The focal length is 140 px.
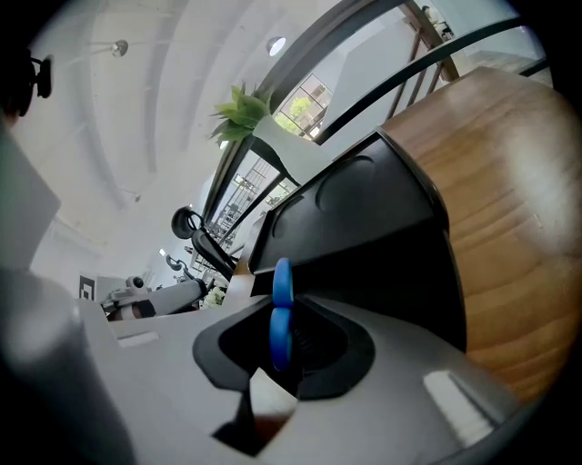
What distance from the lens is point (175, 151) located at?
3.62m

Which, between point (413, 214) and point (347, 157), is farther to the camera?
point (347, 157)

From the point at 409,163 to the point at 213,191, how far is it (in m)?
0.77

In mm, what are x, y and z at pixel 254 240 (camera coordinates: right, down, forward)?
(-137, 40, 567)

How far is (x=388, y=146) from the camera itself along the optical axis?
0.11 m

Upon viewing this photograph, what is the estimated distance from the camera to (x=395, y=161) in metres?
0.10

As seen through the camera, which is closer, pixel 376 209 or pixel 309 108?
pixel 376 209

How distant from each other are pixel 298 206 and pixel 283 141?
0.537 ft

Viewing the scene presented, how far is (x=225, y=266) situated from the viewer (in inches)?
27.43

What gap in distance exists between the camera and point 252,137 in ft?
1.32

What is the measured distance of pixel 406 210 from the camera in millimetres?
79

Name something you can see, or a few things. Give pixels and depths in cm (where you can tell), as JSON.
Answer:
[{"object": "scissors", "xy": [281, 283]}, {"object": "container", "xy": [363, 226], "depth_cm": 10.5}]

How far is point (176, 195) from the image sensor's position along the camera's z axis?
4219 mm

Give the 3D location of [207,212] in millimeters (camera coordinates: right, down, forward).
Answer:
(-519, -115, 835)

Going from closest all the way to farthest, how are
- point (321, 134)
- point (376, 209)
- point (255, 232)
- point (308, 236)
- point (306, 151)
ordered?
1. point (376, 209)
2. point (308, 236)
3. point (306, 151)
4. point (321, 134)
5. point (255, 232)

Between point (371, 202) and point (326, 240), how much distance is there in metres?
0.05

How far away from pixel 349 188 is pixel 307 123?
7807 mm

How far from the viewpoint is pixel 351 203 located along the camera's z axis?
0.13 metres
